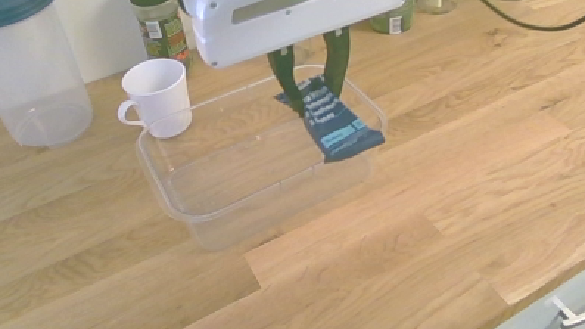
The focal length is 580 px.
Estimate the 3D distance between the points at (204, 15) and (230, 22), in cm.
2.3
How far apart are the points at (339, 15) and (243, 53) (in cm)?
9.3
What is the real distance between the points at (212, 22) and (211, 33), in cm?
1.0
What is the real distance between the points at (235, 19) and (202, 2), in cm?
3.1
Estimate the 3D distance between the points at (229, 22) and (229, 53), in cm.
3.0
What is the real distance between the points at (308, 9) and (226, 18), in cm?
7.4
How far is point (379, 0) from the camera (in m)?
0.529
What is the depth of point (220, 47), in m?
0.482
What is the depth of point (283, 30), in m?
0.501
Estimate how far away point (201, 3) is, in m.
0.461
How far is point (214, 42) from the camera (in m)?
0.476
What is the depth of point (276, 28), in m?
0.496
